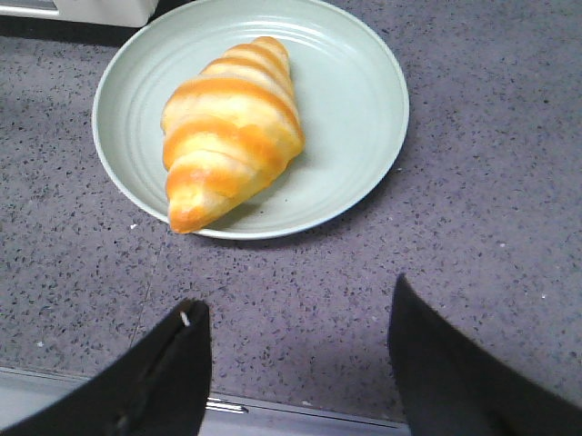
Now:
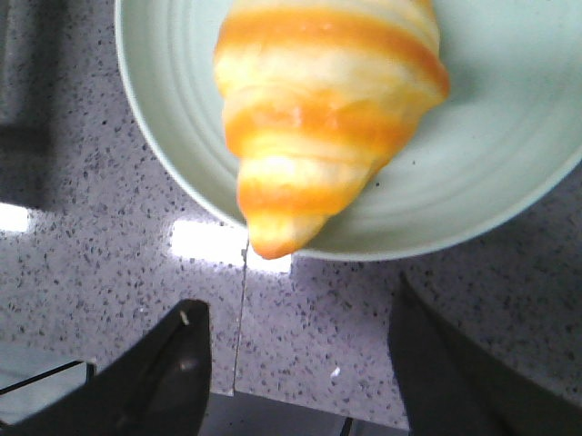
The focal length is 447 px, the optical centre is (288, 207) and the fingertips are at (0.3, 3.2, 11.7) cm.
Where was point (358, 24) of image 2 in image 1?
[253, 86]
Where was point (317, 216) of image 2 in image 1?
[220, 195]
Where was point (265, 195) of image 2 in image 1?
[187, 174]
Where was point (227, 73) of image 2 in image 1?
[172, 111]
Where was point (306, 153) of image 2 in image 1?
[217, 150]
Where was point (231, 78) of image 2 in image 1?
[174, 114]
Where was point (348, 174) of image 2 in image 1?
[242, 169]
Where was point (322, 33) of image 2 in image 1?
[233, 88]
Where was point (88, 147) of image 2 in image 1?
[40, 183]
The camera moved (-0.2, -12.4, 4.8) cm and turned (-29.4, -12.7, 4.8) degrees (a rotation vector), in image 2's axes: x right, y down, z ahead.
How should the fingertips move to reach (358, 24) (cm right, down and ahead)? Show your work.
Same point in image 1: (253, 86)
Lens distortion: small
Corrected for the turn = (253, 86) rotated by (29.4, 12.7, -4.8) degrees = (334, -235)
Shift in y = -235 - 24 = -259 px
Pixels from centre = -235 - 207 = -442 px
Depth = (focal length × move down - pixels from centre × move ahead) / shift = (447 × (-12.4) - (-442) × 4.8) / (-259) = (-5542.8 - (-2121.6)) / (-259) = -3421.2 / (-259) = 13.2 cm
Right of the camera = (x - centre x) × depth / focal length = (358 - 288) × 13.2 / 447 = 2.1 cm
Down from the camera = (y - centre y) × depth / focal length = (24 - 207) × 13.2 / 447 = -5.4 cm
From the fingertips = (right, down, depth) - fingertips = (2.1, -5.4, 13.2) - (0.3, 3.2, 11.7) = (1.8, -8.6, 1.5) cm
Would closing now pinch that exact spot? no
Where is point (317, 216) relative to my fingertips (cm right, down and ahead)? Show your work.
Same point in image 1: (220, 195)
Lens distortion: small
Corrected for the turn = (220, 195) rotated by (29.4, 12.7, -4.8) degrees = (307, -58)
Shift in y = -58 - 216 = -274 px
Pixels from centre = -58 - 207 = -265 px
Depth = (focal length × move down - pixels from centre × move ahead) / shift = (447 × (-12.4) - (-265) × 4.8) / (-274) = (-5542.8 - (-1272)) / (-274) = -4270.8 / (-274) = 15.6 cm
Right of the camera = (x - centre x) × depth / focal length = (317 - 288) × 15.6 / 447 = 1.0 cm
Down from the camera = (y - centre y) × depth / focal length = (216 - 207) × 15.6 / 447 = 0.3 cm
From the fingertips = (right, down, depth) - fingertips = (1.0, 0.3, 15.6) - (0.3, 3.2, 11.7) = (0.7, -2.9, 3.9) cm
Would closing now pinch that exact spot? no
